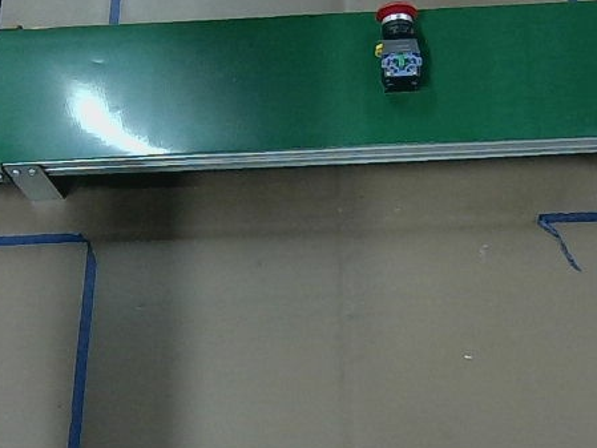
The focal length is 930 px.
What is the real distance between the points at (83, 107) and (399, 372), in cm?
38.4
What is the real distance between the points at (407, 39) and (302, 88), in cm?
10.8
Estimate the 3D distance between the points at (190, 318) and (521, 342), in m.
0.302
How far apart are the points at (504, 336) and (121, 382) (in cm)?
34.6
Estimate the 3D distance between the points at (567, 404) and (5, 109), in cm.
58.0
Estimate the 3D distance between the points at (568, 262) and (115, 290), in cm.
42.3
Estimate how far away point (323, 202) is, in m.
0.900
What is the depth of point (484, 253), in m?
0.866
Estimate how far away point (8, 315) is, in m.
0.868
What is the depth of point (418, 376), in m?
0.823
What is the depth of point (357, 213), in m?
0.894
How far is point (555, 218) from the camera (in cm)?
87.4
